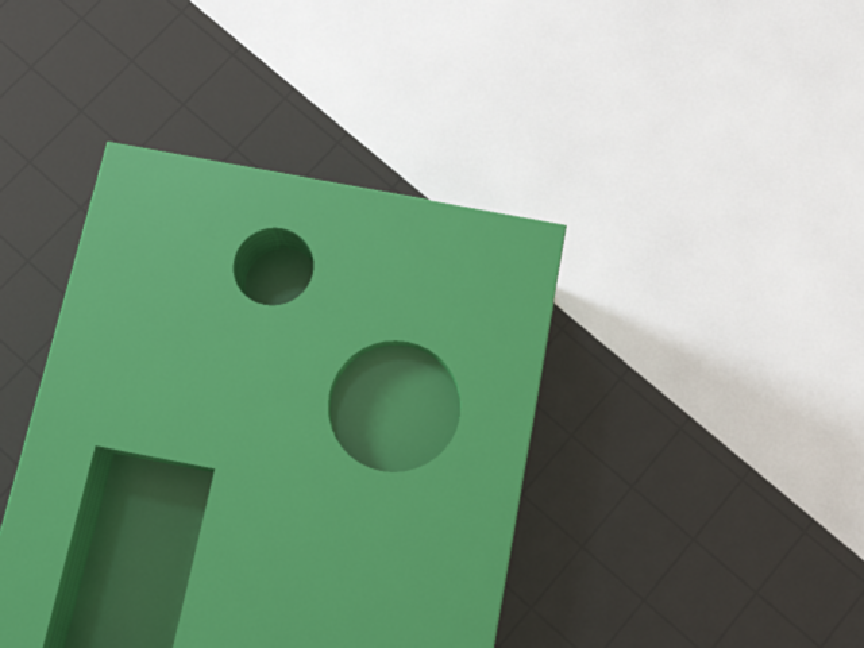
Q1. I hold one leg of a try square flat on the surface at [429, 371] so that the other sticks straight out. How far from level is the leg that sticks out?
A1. around 90°

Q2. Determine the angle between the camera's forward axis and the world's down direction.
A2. around 13°

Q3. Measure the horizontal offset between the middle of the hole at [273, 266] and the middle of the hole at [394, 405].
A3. around 50 mm

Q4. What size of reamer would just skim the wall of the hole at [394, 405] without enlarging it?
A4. around 35 mm

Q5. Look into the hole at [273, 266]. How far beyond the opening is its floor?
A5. around 19 mm

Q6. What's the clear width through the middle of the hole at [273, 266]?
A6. around 22 mm

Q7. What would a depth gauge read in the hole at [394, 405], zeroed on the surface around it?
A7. around 6 mm

